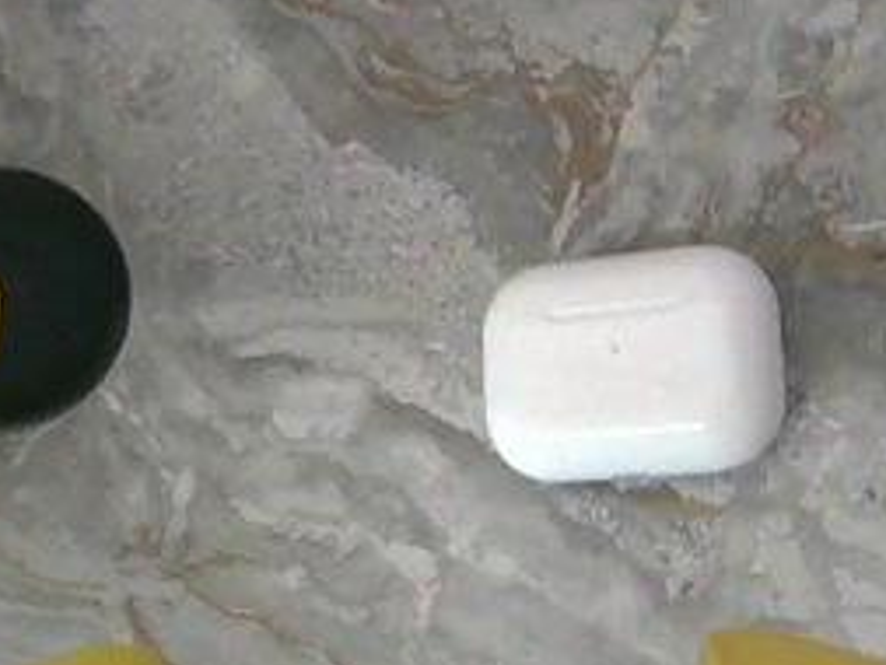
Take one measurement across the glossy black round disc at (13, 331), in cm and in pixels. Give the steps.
Actual span ≈ 4.7 cm
Endpoints: (10, 168), (15, 427)
Apparent span = √((15 - 10)² + (427 - 168)²) = 259 px
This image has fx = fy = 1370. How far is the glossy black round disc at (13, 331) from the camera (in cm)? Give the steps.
Depth = focal length · actual span / apparent span = 1370 · 4.7 / 259 = 24.9 cm
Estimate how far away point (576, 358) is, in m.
0.27
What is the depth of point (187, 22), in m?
0.37
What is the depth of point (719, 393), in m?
0.26
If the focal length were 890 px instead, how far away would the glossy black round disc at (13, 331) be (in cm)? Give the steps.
Depth = focal length · actual span / apparent span = 890 · 4.7 / 259 = 16.2 cm
